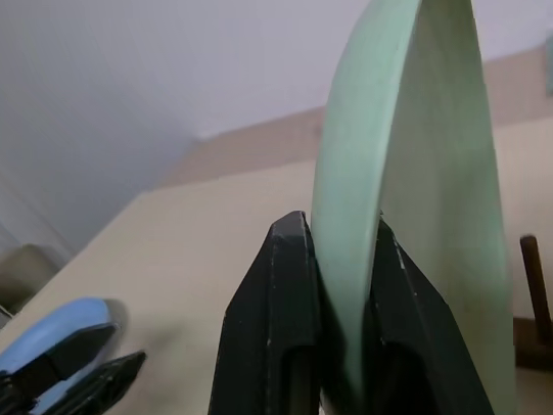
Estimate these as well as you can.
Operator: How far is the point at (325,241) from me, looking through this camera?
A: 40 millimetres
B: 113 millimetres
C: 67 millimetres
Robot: C
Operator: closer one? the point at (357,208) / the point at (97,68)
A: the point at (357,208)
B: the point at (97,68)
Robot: A
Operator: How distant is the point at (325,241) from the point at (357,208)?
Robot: 8 millimetres
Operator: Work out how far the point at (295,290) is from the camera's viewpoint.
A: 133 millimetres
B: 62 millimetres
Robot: B
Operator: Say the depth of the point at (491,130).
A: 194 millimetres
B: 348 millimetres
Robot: A
